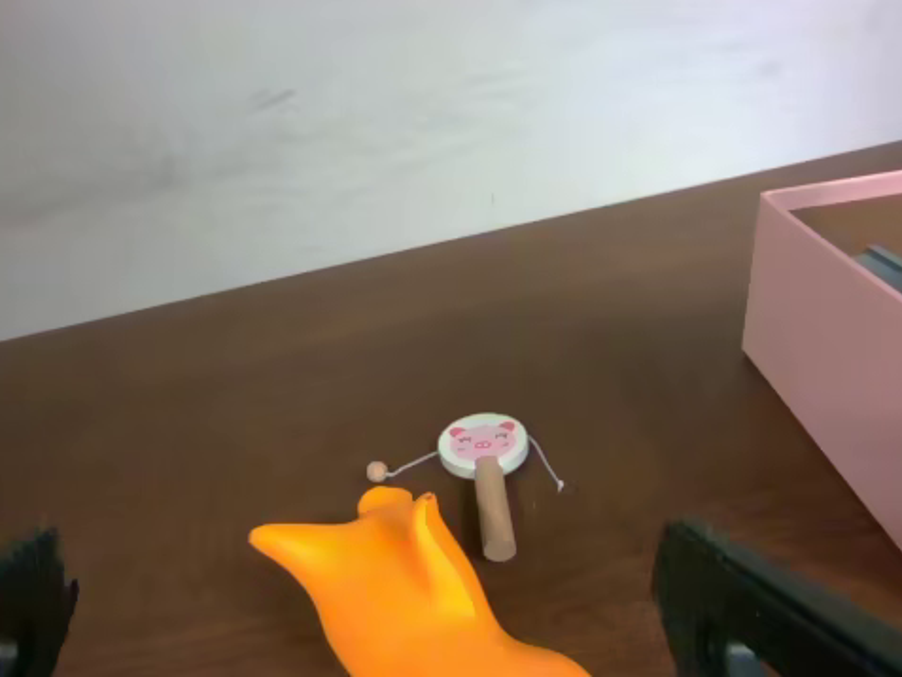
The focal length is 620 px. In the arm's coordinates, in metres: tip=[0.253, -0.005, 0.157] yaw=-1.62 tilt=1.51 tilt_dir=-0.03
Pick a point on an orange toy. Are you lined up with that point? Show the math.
Orange toy: pixel (381, 570)
Spot straight below the gripper: below the image
Error right in the image ≈ -0.017 m
Error up in the image ≈ 0.086 m
Image right, in the arm's axes = (cos(yaw), sin(yaw)) = (cos(-1.62), sin(-1.62)) = (-0.049, -0.999)
Image up, in the arm's axes = (-sin(yaw), cos(yaw)) = (0.999, -0.049)
Move = error right · image right + error up · image up = -0.017 · (-0.049, -0.999) + 0.086 · (0.999, -0.049) = (0.087, 0.013) m
New position = tip + move = (0.253, -0.005) + (0.087, 0.013) = (0.340, 0.008) m
Length of the move = √(0.087² + 0.013²) = 0.088 m
Lined up (within 0.02 m)? 0.088 ≥ 0.02, so no
